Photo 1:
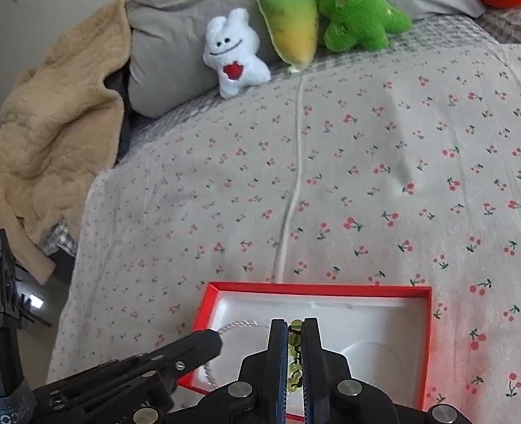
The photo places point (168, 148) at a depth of 21.3 inches.
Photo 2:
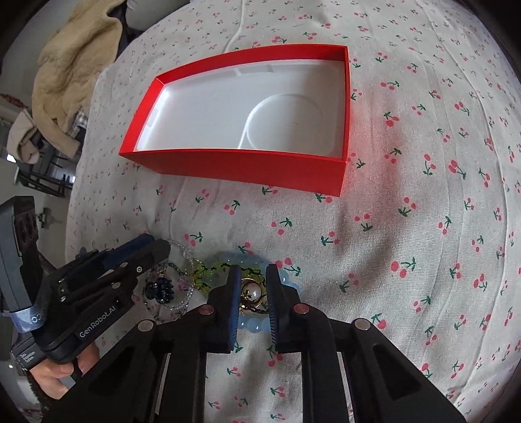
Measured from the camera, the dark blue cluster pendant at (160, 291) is 6.2 inches away.
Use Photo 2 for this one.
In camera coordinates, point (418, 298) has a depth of 3.5 inches.
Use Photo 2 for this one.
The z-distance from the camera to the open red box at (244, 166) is 4.5 inches.
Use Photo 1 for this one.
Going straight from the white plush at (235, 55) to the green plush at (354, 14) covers 9.8 inches.
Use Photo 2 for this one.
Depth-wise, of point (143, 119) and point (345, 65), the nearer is point (345, 65).
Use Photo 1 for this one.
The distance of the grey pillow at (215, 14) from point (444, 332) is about 28.9 inches.
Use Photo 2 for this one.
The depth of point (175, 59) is 9.4 inches.
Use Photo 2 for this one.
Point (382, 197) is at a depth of 4.5 inches.
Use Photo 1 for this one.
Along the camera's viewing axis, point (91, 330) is 16.4 inches out.
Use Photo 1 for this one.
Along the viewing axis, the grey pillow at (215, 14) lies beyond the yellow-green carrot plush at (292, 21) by 4.1 inches.
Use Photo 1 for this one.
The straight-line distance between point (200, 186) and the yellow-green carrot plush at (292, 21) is 13.9 inches.
